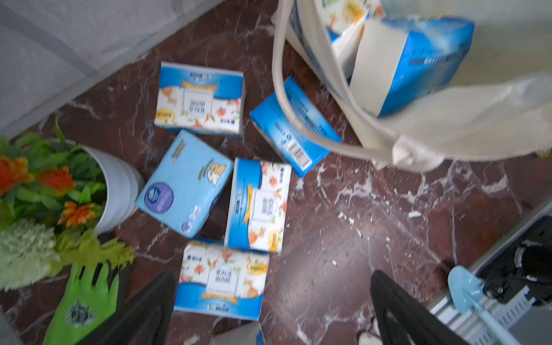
Question: Would you say the surface at (124,314) sits under 4 centimetres away from the camera?
Options: No | Yes
Answer: No

Question: Would you say the surface at (336,17) sits under 10 centimetres away from the camera?
Options: Yes | No
Answer: No

Question: Would you say the surface at (196,125) sits under 50 centimetres away from the camera?
Options: Yes | No
Answer: Yes

Question: Would you say the surface at (326,269) sits under 90 centimetres away from the camera?
Options: No | Yes
Answer: Yes

Question: Would you say the surface at (130,218) sits under 80 centimetres away from the camera?
Options: No | Yes
Answer: Yes

Question: Would you say the surface at (463,283) sits under 30 centimetres away from the camera?
Options: Yes | No
Answer: No

